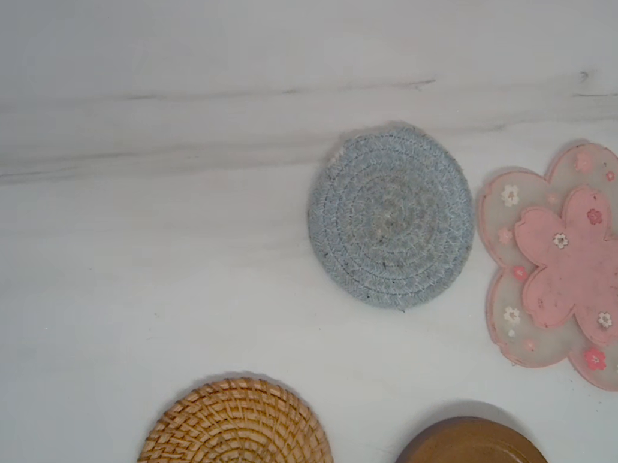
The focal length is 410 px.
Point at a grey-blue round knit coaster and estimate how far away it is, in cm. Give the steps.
Position in the image: (391, 204)
Endpoints: (363, 135), (419, 303)
Size in pixels = sqrt((419 - 363)^2 + (303 - 135)^2) = 177 px
Physical size ≈ 10.4 cm
Depth = focal length * physical size / size in pixels = 410 * 10.4 / 177 = 24.1 cm
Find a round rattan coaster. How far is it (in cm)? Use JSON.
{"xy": [235, 461], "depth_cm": 22.0}
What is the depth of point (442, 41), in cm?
27.5
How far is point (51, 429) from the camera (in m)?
0.212
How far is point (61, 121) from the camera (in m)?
0.230
